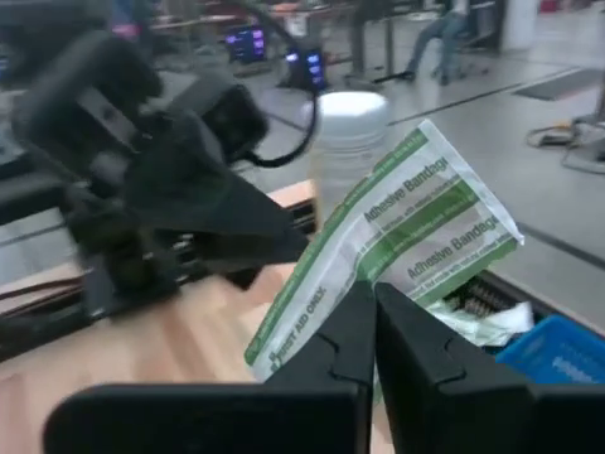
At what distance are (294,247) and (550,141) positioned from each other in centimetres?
349.5

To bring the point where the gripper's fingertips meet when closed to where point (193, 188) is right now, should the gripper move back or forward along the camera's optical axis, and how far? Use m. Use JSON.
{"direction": "forward", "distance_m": 0.105}

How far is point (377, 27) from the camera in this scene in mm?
4441

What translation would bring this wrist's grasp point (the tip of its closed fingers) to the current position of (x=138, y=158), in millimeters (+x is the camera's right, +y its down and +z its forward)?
(-99, -53, 99)

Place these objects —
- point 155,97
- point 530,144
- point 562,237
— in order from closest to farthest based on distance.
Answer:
point 155,97 → point 562,237 → point 530,144

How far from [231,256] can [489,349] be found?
0.907 ft

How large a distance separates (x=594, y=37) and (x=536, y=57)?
0.622 m

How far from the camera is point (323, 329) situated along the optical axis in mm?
77

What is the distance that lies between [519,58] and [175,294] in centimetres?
561.0

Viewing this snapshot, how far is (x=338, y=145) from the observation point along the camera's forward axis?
0.509m

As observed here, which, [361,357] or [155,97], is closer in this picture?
[361,357]

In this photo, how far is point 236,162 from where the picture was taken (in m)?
0.297

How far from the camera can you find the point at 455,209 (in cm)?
10.4

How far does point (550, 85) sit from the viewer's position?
412.0 cm

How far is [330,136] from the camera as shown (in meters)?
0.506

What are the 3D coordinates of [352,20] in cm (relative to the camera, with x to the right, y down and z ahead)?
(53.7, -219.7, 431.7)

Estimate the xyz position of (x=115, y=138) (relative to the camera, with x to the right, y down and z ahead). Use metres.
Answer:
(-0.090, -0.043, 0.205)

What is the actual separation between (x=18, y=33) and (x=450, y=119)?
13.005ft

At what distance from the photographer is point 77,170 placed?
19.3cm

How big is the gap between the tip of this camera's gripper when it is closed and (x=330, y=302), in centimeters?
1.3

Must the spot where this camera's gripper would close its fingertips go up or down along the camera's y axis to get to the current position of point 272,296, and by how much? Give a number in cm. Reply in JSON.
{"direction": "down", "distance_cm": 7.4}

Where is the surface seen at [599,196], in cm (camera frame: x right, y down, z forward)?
(180.2, -18.8, 233.0)

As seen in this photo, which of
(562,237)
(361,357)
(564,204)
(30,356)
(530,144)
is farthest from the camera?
(530,144)

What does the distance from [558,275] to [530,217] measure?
0.527m

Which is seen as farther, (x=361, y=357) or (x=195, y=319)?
(x=195, y=319)

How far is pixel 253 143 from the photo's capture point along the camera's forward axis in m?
0.297

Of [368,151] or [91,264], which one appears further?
[91,264]
